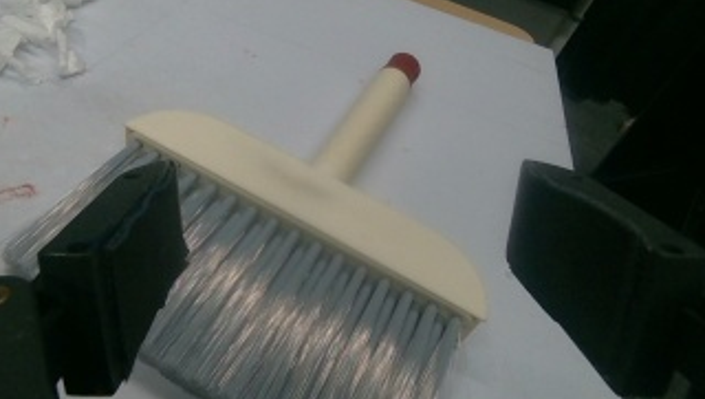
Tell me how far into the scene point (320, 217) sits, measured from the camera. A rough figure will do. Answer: Approximately 19 centimeters
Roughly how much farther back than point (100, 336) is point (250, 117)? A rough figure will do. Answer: Approximately 19 centimeters
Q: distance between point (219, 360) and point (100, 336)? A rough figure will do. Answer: Approximately 10 centimeters
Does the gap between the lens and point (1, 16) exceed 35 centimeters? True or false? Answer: False
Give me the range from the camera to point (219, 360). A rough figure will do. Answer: Approximately 15 centimeters
